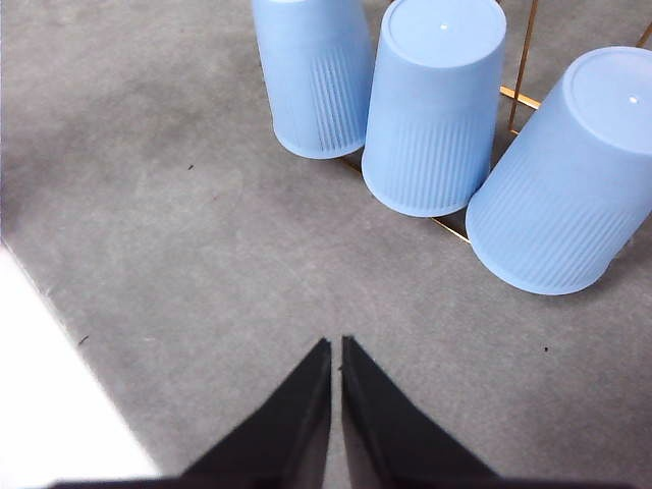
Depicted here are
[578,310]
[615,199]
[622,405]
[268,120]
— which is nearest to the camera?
[615,199]

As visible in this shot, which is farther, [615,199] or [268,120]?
[268,120]

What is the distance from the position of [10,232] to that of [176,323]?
0.188 meters

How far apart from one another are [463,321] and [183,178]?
9.85 inches

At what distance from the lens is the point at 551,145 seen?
184mm

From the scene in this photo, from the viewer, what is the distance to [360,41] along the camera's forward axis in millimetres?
263

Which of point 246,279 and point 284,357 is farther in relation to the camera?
point 246,279

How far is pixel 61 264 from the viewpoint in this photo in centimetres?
36.6

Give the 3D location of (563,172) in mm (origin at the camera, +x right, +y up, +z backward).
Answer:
(92, 28, -185)

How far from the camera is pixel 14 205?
40.4cm

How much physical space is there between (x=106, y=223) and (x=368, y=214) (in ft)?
0.705

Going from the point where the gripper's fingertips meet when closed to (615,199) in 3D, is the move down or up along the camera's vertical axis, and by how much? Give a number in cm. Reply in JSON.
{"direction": "up", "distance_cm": 4.7}

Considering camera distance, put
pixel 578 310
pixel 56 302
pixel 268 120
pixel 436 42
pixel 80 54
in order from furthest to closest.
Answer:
pixel 80 54, pixel 268 120, pixel 56 302, pixel 578 310, pixel 436 42

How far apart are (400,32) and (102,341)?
0.283m

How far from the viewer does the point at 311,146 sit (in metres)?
0.309

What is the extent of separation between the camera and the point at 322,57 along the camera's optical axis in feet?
0.843

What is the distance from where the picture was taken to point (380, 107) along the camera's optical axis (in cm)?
24.1

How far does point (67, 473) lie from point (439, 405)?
9.32 inches

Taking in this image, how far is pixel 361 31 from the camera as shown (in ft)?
0.858

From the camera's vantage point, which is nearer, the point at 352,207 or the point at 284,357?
the point at 284,357

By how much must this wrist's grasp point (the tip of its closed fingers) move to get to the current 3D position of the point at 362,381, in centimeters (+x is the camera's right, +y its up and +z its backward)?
(0.5, 0.1, 2.8)

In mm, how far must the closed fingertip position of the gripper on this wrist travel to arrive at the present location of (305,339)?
185

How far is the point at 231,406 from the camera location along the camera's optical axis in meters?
0.292

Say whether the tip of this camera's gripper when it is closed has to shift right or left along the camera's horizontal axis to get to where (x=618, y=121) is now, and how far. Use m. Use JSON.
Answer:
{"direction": "right", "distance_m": 0.103}

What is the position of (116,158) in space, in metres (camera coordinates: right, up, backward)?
(-0.193, 0.075, -0.409)

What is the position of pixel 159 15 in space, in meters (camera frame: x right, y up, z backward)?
(-0.186, 0.243, -0.493)

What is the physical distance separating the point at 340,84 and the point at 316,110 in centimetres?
2.2
